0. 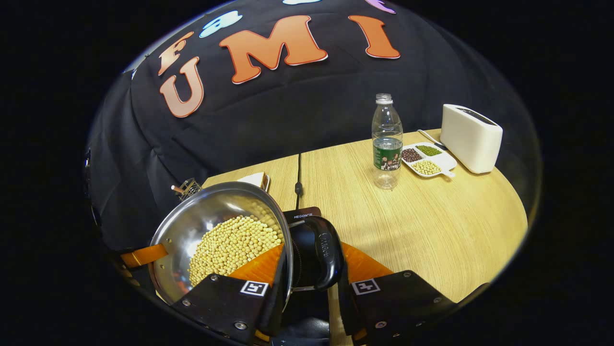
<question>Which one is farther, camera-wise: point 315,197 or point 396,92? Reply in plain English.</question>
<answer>For point 315,197 versus point 396,92, the deeper object is point 396,92.</answer>
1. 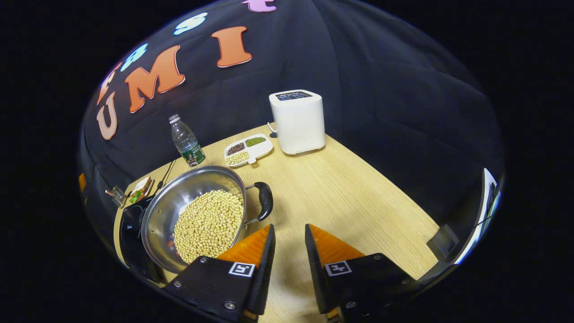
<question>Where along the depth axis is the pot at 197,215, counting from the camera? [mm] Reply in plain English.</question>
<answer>The pot at 197,215 appears at a camera distance of 240 mm.</answer>
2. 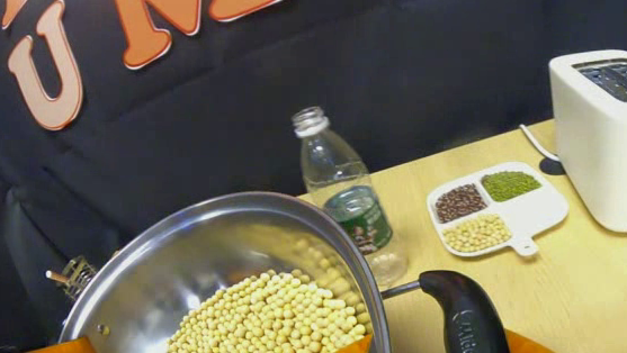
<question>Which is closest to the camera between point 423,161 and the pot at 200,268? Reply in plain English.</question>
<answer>From the camera's viewpoint, the closer of point 423,161 and the pot at 200,268 is the pot at 200,268.</answer>
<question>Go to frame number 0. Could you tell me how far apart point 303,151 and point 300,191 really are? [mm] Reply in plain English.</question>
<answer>The estimated distance from point 300,191 to point 303,151 is 293 mm.</answer>
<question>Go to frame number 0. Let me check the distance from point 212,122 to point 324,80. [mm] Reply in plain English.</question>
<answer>The direct distance between point 212,122 and point 324,80 works out to 462 mm.</answer>
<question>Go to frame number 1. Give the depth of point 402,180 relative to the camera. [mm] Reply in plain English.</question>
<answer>Point 402,180 is at a depth of 583 mm.</answer>
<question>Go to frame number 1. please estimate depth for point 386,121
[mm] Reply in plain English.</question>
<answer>From where the picture was taken, point 386,121 is about 548 mm away.</answer>
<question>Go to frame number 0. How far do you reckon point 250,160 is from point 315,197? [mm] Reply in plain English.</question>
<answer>The actual distance between point 250,160 and point 315,197 is close to 400 mm.</answer>
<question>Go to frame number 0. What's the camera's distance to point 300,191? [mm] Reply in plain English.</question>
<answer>Point 300,191 lies at roughly 376 mm from the camera.</answer>
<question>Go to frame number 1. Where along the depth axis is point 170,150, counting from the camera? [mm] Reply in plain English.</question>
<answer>Point 170,150 lies at roughly 545 mm from the camera.</answer>
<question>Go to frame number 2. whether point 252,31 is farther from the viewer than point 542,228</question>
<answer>Yes</answer>
